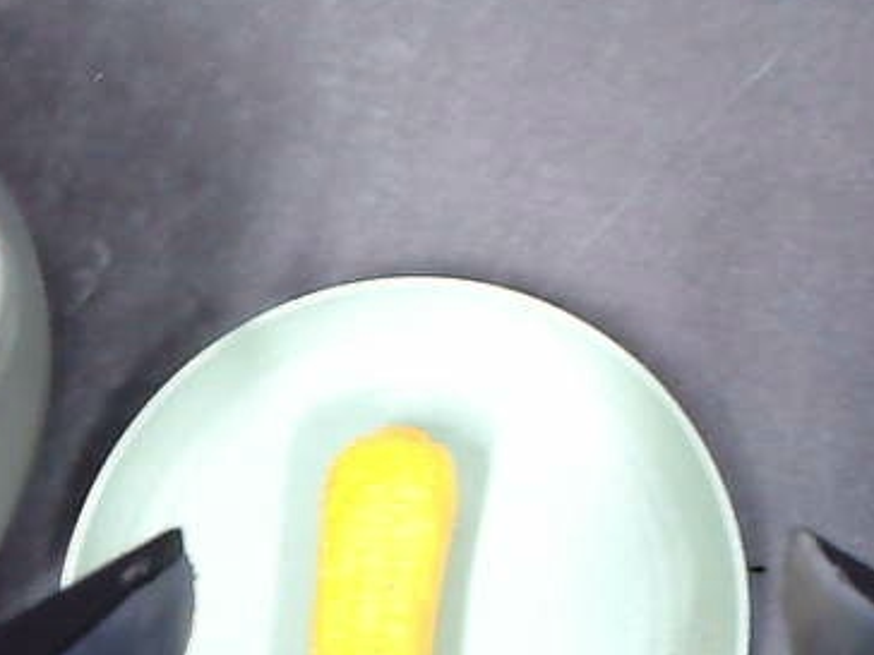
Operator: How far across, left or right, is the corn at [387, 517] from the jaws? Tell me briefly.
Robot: About 2.9 centimeters left.
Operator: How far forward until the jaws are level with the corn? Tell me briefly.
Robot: Something like 15.4 centimeters.
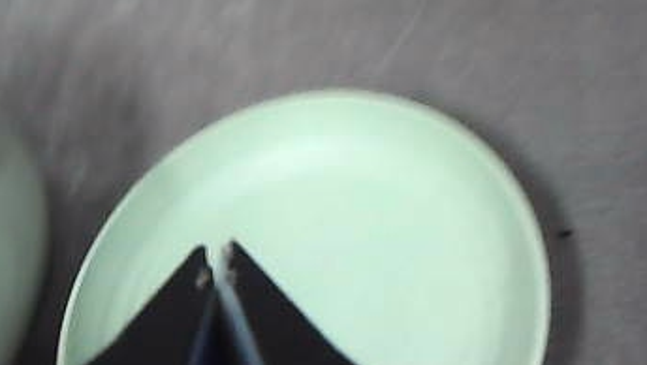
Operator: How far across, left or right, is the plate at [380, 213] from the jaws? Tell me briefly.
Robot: About 6.9 centimeters right.
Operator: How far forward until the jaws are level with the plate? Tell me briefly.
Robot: Something like 20.0 centimeters.
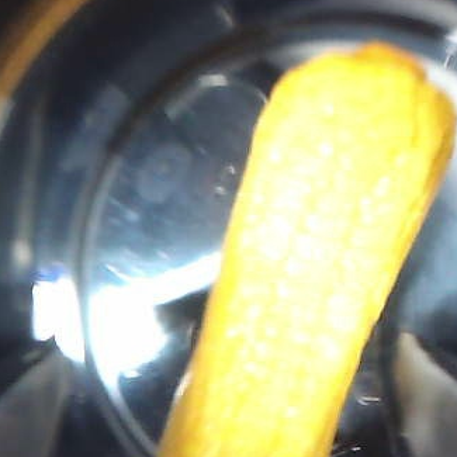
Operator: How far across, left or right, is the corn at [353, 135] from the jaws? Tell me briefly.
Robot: About 2.0 centimeters right.
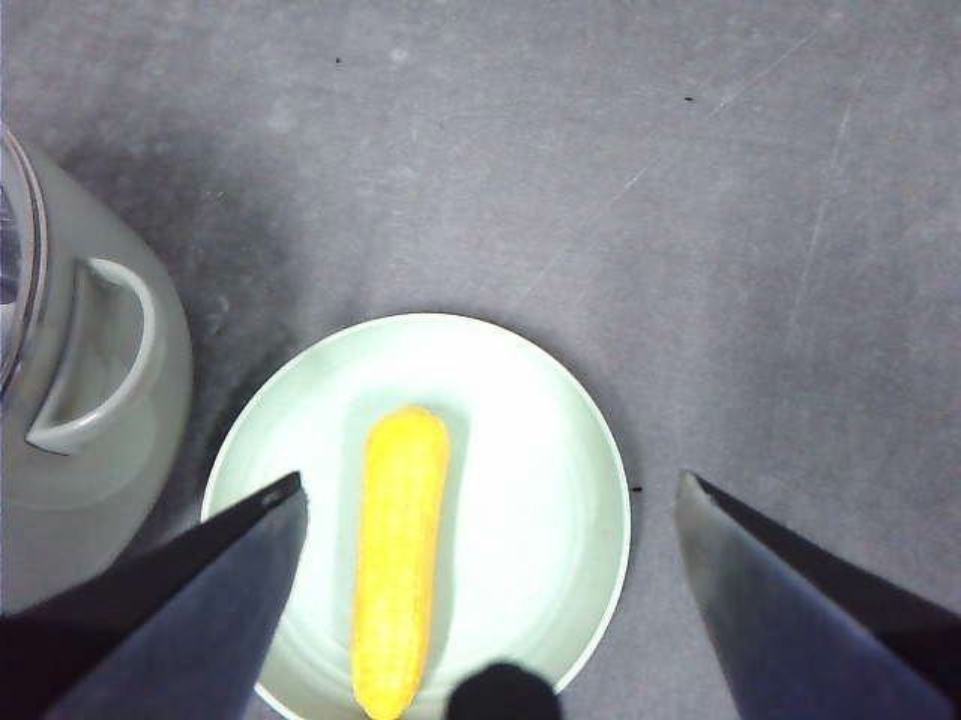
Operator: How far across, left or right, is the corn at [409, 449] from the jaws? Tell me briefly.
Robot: About 3.8 centimeters left.
